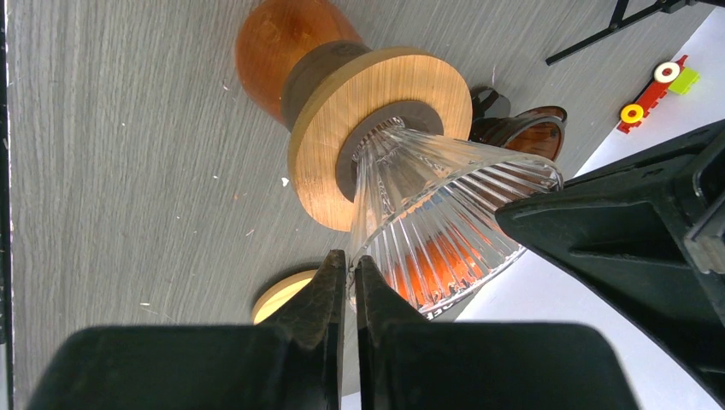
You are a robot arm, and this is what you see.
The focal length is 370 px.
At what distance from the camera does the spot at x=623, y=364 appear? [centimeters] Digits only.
58.1
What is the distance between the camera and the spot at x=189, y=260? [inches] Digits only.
13.9
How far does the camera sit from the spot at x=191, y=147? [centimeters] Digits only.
28.4
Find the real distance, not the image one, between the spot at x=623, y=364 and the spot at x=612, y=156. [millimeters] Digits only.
334
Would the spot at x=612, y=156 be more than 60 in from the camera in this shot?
nope
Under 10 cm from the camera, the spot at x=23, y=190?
nope
